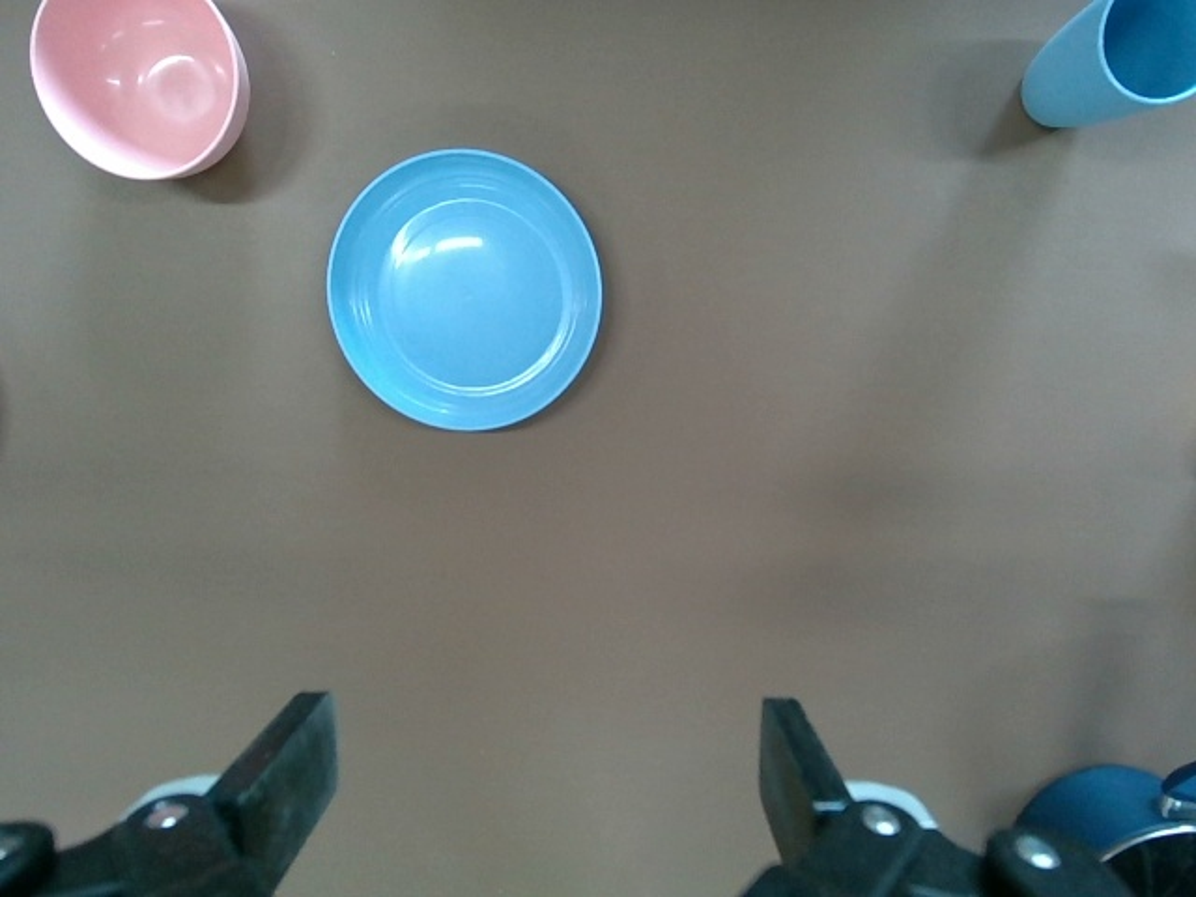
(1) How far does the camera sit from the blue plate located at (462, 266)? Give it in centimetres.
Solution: 53.4 cm from the camera.
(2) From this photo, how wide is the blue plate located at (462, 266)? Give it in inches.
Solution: Roughly 7.8 in.
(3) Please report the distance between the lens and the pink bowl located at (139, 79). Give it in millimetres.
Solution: Looks like 510 mm.
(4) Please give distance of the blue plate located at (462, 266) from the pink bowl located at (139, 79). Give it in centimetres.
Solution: That's roughly 26.1 cm.
